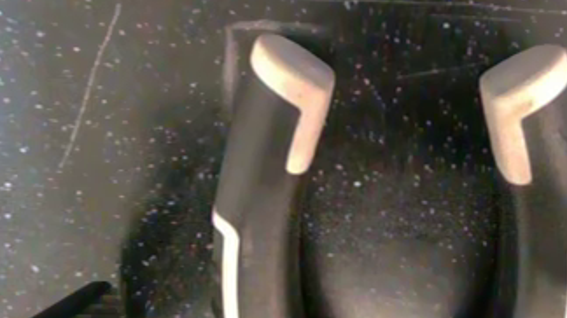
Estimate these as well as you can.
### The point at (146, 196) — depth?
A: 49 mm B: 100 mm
B

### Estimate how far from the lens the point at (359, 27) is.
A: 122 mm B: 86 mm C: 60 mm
B

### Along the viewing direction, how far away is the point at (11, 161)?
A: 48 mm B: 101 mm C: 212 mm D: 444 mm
B

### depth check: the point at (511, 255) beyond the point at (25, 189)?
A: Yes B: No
B

